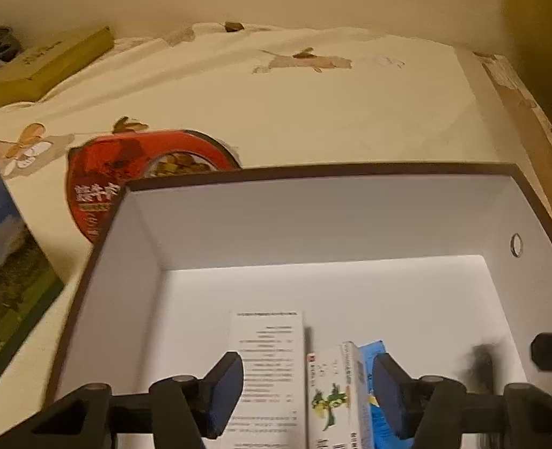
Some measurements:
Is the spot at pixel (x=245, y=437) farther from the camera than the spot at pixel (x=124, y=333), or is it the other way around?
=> The spot at pixel (x=124, y=333).
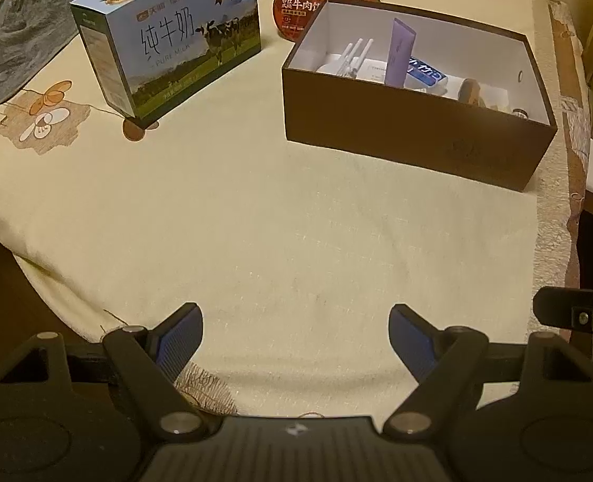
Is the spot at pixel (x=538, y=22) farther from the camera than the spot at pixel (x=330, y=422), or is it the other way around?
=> The spot at pixel (x=538, y=22).
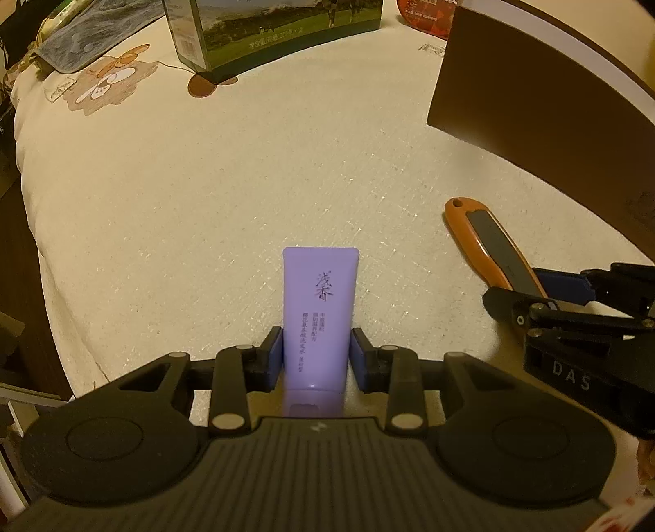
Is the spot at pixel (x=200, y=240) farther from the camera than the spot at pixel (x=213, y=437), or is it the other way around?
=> The spot at pixel (x=200, y=240).
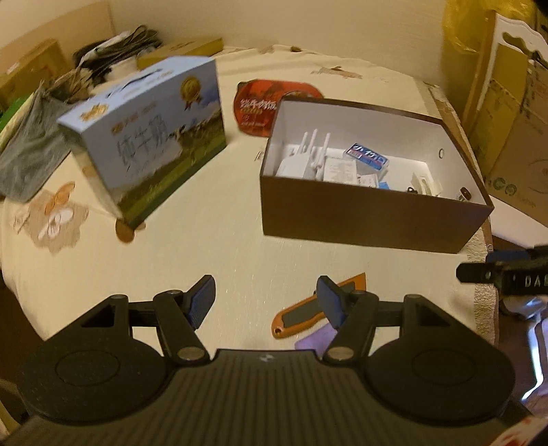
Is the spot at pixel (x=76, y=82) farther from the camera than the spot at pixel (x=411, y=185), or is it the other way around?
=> The spot at pixel (x=76, y=82).
